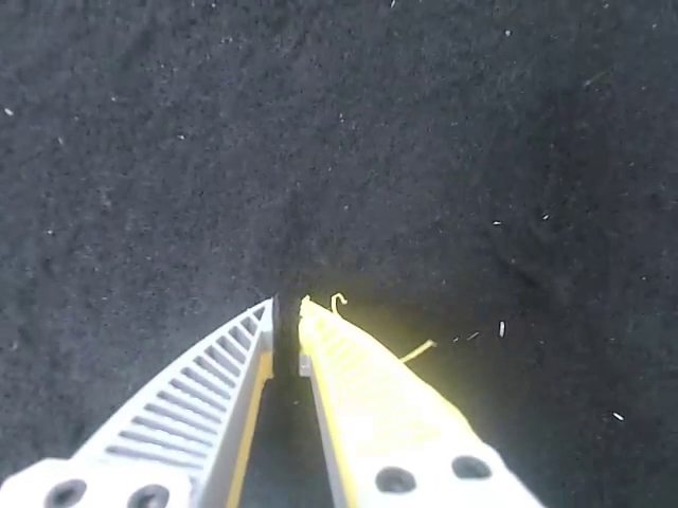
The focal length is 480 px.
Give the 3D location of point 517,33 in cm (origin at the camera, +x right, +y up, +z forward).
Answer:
(5.7, 6.4, 14.4)

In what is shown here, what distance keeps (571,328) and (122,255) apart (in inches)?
5.00

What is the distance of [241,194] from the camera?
0.135 m

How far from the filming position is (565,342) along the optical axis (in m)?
0.137

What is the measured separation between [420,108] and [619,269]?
0.074 meters

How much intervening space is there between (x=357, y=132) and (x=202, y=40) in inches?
2.00

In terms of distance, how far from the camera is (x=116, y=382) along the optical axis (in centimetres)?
12.9

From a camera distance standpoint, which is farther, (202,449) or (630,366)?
(630,366)

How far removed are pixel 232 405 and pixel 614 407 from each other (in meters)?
0.110

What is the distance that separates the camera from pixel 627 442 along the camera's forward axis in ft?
0.444

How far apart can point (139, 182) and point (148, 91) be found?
0.085 ft

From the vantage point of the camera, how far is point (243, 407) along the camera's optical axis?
0.097 meters

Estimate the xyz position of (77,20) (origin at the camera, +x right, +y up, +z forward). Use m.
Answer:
(-0.070, 0.064, 0.135)

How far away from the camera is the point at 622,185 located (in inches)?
5.60

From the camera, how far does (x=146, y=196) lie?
0.436ft

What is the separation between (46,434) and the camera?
0.127 meters

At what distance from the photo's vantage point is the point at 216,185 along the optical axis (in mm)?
134

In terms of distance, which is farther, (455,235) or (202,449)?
(455,235)

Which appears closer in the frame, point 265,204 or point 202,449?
point 202,449

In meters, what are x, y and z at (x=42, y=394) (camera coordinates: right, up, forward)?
(-0.075, -0.039, 0.128)

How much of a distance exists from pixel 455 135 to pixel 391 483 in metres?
0.099
